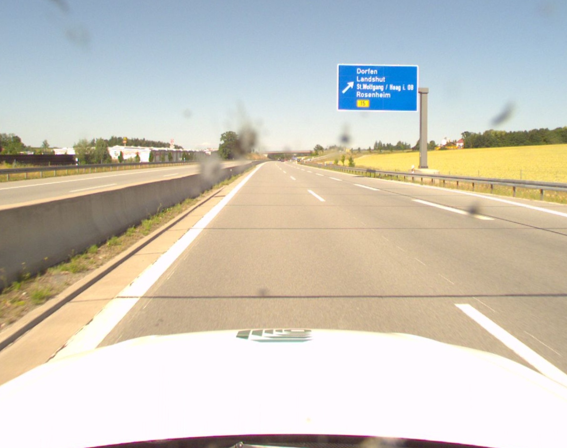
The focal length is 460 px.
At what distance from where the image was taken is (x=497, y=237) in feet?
30.1

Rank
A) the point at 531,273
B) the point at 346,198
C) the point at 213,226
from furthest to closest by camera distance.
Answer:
the point at 346,198
the point at 213,226
the point at 531,273

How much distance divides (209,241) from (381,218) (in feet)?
17.2

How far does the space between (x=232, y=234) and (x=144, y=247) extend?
73.9 inches

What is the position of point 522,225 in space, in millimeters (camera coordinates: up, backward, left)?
(28, -10890, -5480)

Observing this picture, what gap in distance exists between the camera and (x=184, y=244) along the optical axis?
8358mm

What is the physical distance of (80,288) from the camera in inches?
220

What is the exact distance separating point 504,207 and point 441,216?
4028 mm

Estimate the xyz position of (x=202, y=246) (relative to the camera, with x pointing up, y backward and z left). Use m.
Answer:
(-0.37, -8.07, 1.43)

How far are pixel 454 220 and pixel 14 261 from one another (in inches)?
377

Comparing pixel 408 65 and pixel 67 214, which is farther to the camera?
pixel 408 65

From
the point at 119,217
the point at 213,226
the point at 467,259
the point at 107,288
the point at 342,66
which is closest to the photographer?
the point at 107,288

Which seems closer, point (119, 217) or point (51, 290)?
point (51, 290)

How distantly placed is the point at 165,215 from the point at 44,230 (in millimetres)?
5475

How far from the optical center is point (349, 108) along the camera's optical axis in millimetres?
38826

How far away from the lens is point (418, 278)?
6049 millimetres

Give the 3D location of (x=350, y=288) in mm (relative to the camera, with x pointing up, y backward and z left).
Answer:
(-718, -5562, -769)

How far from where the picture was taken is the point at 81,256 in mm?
6577

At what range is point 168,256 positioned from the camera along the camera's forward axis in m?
7.23

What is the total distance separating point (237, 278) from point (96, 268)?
2.05 m

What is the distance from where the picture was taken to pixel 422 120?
39258mm

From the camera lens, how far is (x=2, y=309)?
4.63 meters

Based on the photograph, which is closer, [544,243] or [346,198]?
[544,243]
